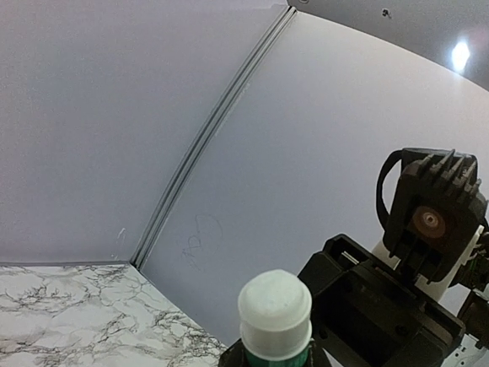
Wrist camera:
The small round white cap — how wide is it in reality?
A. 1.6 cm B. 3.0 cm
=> A
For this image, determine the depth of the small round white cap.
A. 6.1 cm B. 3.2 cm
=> A
